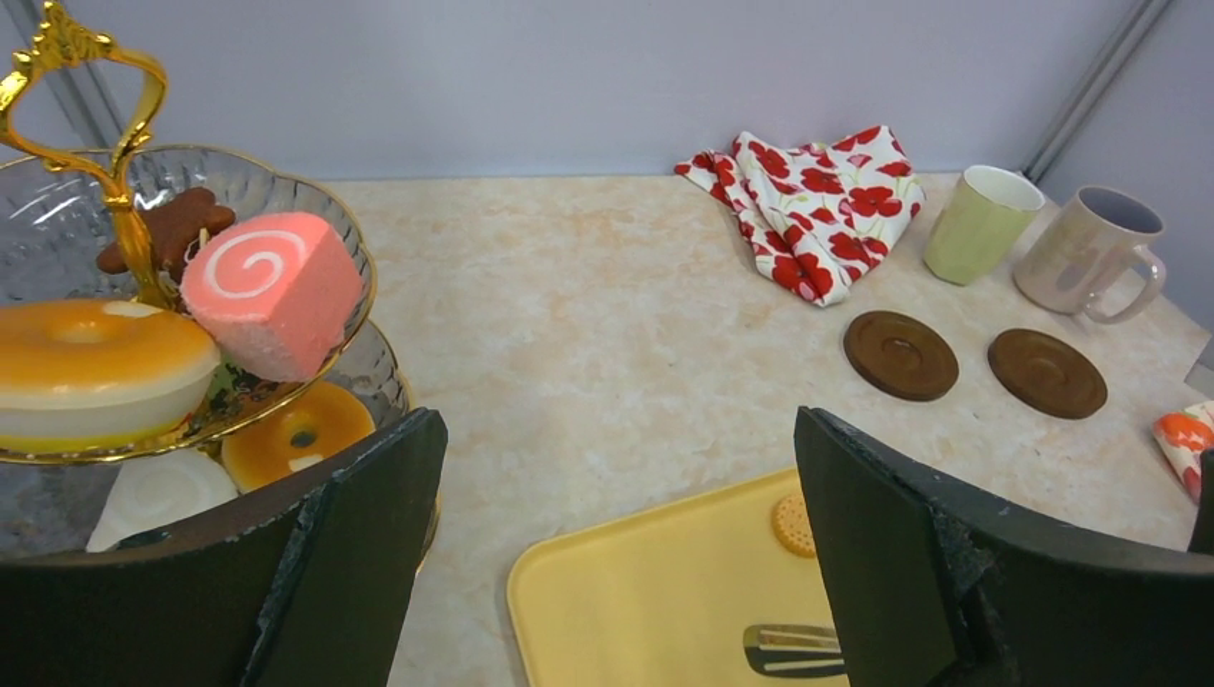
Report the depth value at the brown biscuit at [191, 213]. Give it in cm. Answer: 24 cm from the camera.
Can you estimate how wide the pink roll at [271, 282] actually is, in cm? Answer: It's about 6 cm across.
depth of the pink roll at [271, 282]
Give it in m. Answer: 0.21 m or so.
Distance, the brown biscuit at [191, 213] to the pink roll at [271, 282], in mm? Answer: Roughly 66 mm in a straight line.
